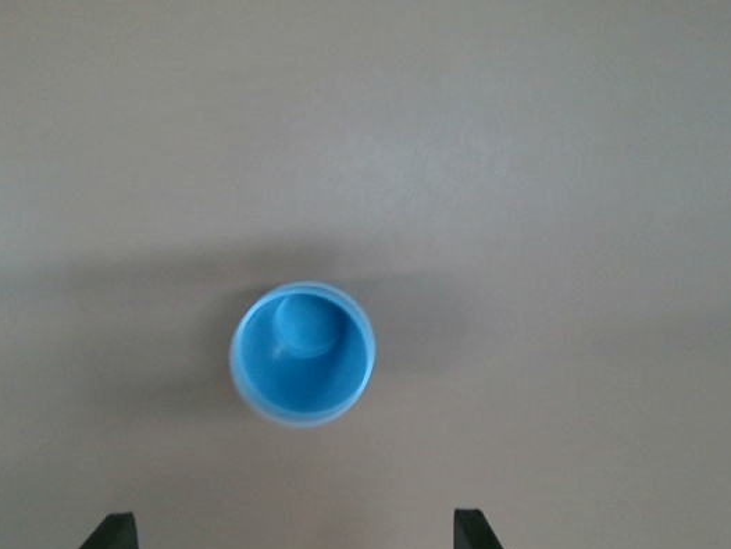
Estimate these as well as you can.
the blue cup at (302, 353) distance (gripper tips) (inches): 10
